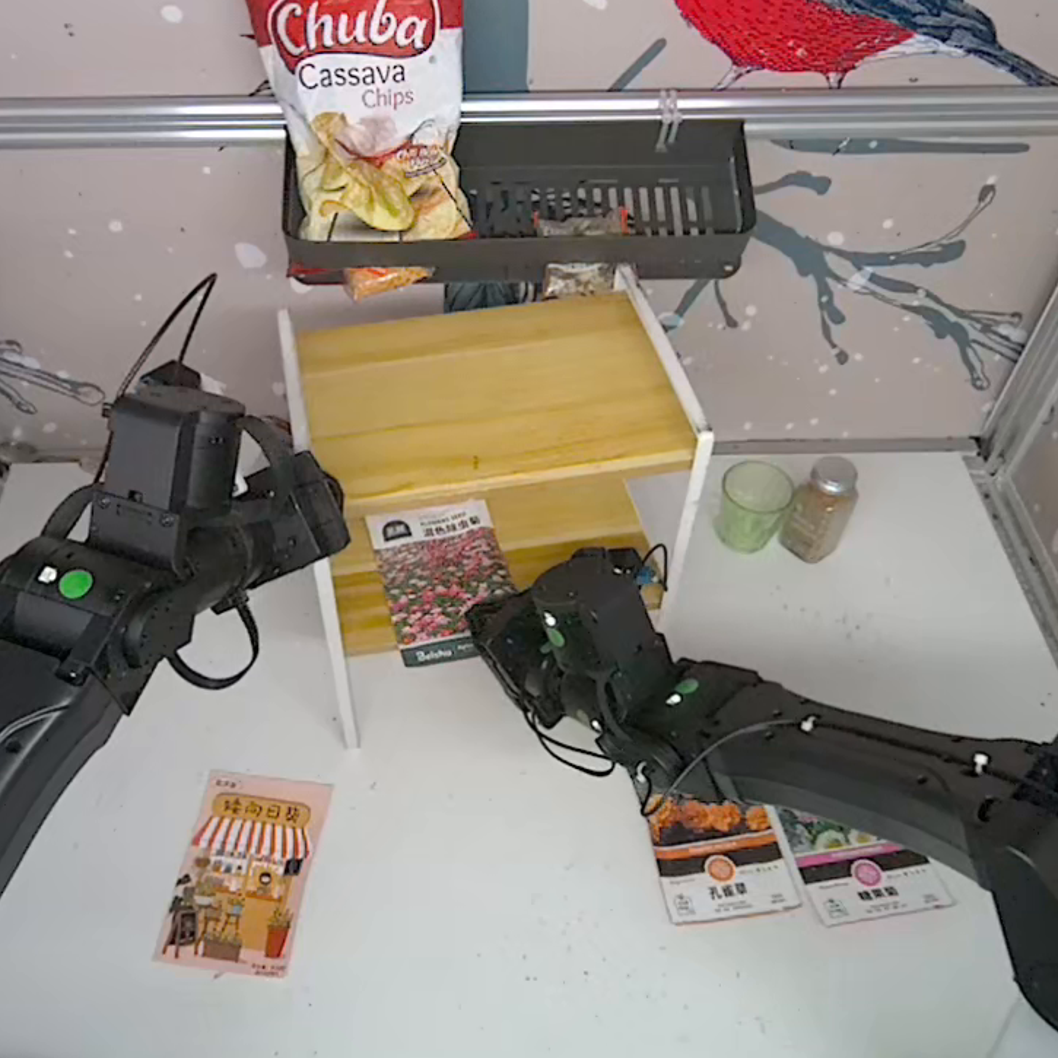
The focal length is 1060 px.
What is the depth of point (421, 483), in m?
0.754
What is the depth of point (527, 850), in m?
0.920
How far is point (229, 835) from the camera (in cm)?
93.3
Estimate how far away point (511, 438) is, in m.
0.782
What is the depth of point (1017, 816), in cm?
48.1
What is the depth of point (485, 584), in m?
0.908
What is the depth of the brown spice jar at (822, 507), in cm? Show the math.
Edge pixels: (797, 556), (846, 458)
True span ≈ 11.4 cm
Span in the image = sqrt((846 - 797)^2 + (556 - 458)^2) = 110 px
Distance = focal length * true span / span in the image = 1060 * 11.4 / 110 = 109.9 cm
